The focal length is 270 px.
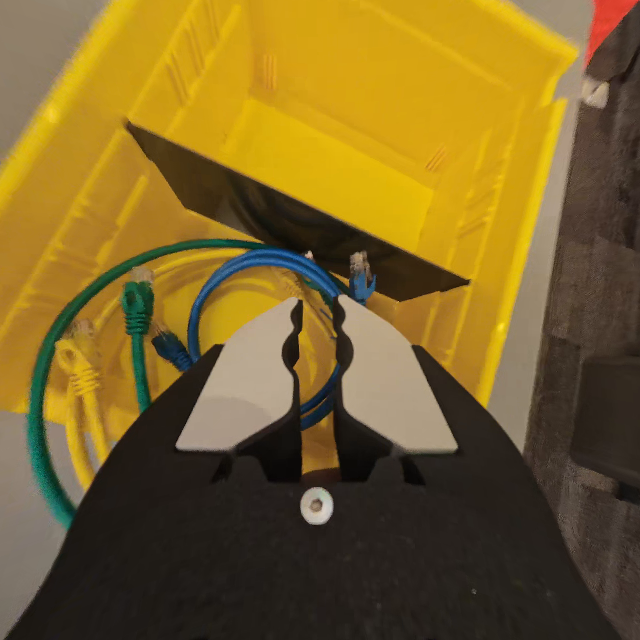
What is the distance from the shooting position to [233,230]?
0.209 meters

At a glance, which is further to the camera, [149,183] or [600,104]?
[600,104]

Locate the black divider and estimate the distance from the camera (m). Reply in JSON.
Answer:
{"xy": [294, 214], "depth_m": 0.154}

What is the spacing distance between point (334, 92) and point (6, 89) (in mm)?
241

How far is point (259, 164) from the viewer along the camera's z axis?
0.723 feet

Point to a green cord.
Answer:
[136,311]

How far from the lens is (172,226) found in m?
0.194

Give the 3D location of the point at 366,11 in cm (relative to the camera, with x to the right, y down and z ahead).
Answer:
(2.8, -19.0, 16.5)

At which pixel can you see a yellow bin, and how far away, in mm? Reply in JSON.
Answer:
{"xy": [346, 86], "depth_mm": 204}

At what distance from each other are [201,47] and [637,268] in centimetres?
176.1

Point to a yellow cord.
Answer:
(81, 377)

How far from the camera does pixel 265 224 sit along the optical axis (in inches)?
7.11

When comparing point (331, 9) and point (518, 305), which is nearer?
point (331, 9)

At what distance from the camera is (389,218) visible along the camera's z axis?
0.236 m

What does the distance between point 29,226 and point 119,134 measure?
59 millimetres

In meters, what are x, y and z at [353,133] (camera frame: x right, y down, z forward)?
(0.029, -0.162, 0.233)

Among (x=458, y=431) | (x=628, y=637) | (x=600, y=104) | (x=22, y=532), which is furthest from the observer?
(x=600, y=104)

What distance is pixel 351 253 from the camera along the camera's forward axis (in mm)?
174

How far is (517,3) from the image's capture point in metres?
0.295

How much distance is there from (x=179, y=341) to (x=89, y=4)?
280 mm

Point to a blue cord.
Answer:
[212,283]

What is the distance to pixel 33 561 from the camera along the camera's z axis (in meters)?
0.167
